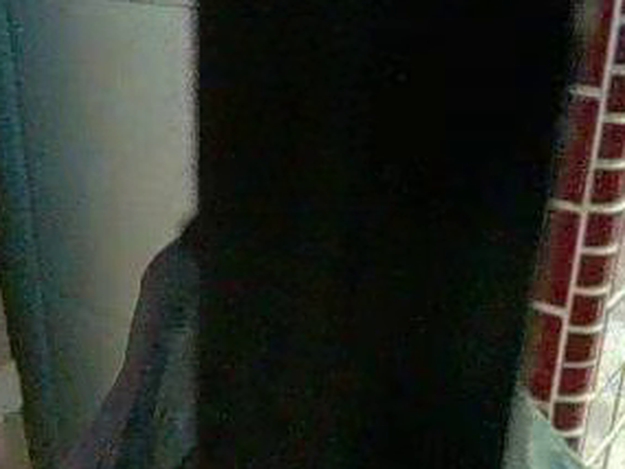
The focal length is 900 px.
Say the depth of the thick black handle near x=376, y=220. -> 0.048 m
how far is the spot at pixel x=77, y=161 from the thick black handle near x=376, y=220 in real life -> 0.569 m
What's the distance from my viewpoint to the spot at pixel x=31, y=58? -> 0.583 m
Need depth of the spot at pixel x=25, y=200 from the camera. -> 0.631 m
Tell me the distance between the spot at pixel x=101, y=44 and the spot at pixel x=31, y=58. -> 0.071 m
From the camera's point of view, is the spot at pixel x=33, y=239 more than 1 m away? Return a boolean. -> False
